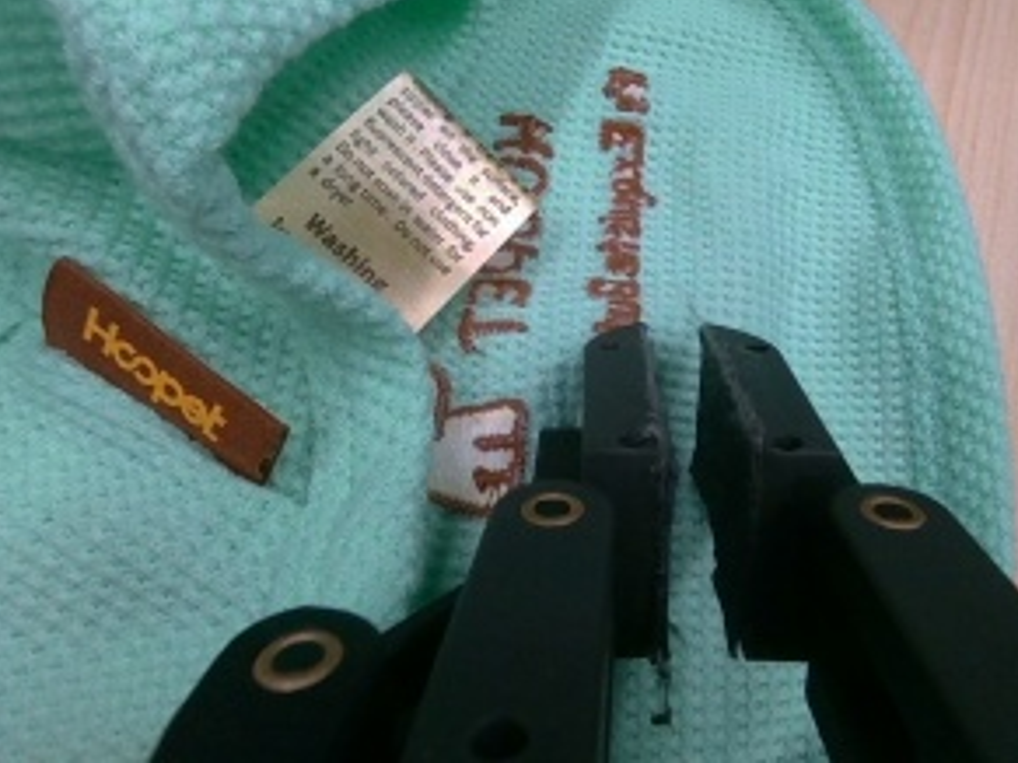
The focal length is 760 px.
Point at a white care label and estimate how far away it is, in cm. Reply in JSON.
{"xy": [393, 204], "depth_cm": 9.3}
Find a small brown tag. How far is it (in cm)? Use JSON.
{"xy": [166, 372], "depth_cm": 8.6}
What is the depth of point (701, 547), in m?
0.091
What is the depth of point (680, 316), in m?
0.103
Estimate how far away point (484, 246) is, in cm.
9.6
